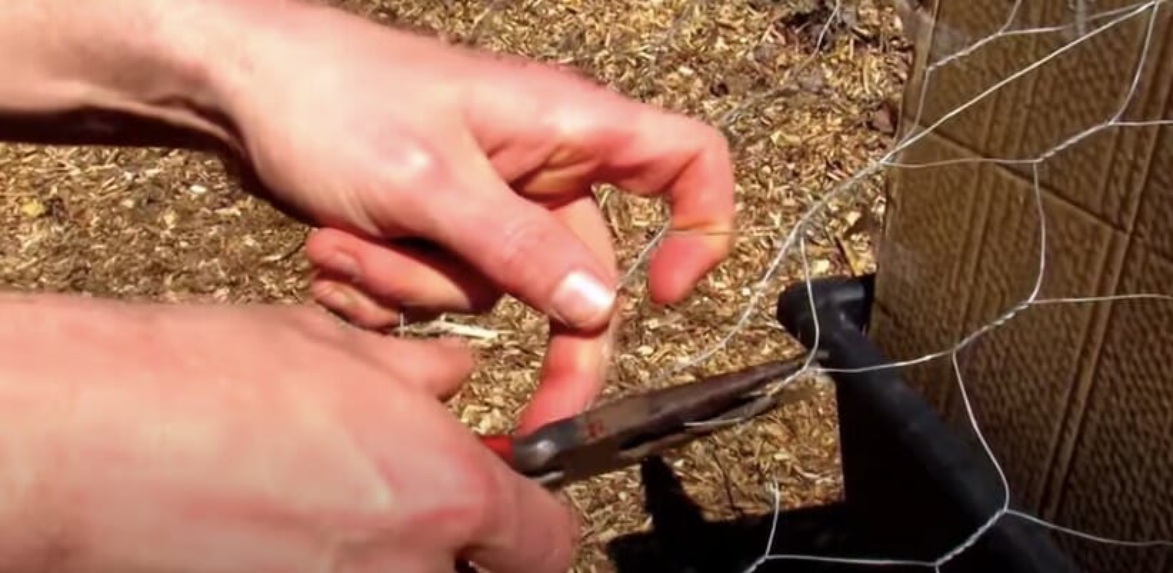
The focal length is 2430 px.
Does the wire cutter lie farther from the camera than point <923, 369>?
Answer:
No.
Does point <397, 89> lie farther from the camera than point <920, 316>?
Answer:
No.
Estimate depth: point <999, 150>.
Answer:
28.8 inches.
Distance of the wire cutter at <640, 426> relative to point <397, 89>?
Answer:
4.5 inches.
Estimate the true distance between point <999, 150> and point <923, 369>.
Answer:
3.7 inches.
